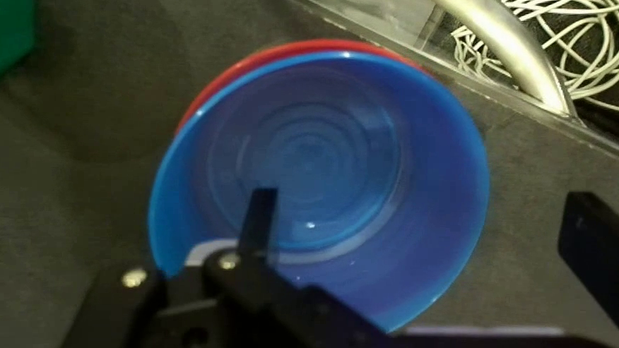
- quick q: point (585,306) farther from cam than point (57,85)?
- Yes.
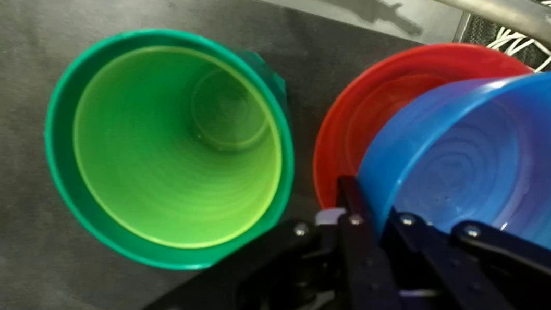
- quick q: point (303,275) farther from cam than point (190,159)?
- No.
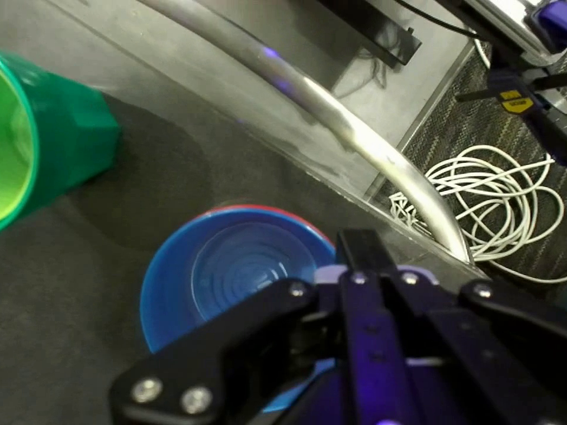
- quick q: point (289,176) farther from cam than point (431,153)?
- No.
